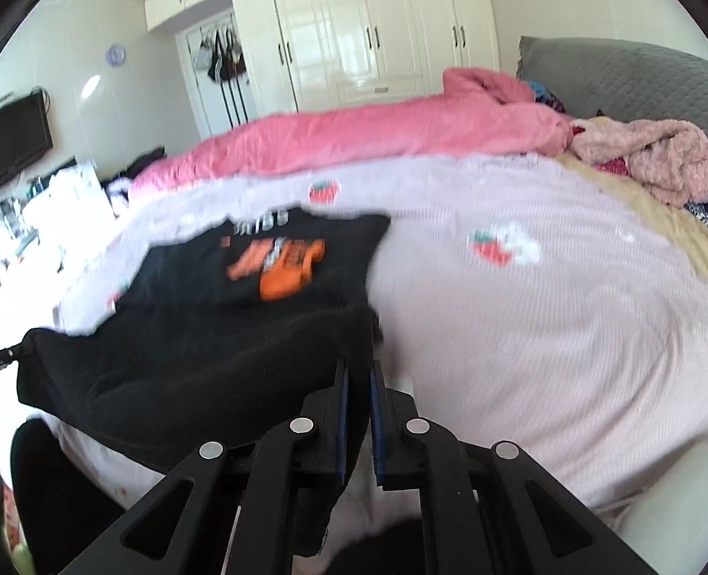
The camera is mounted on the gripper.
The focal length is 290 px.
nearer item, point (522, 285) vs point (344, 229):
Point (522, 285).
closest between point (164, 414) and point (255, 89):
Point (164, 414).
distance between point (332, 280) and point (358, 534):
22.5 centimetres.
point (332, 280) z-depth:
29.0 centimetres.
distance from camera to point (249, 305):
29.4 centimetres.
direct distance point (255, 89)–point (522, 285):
293.3 centimetres.
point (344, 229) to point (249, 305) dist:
15.1 centimetres.
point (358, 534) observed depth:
12.4 centimetres.
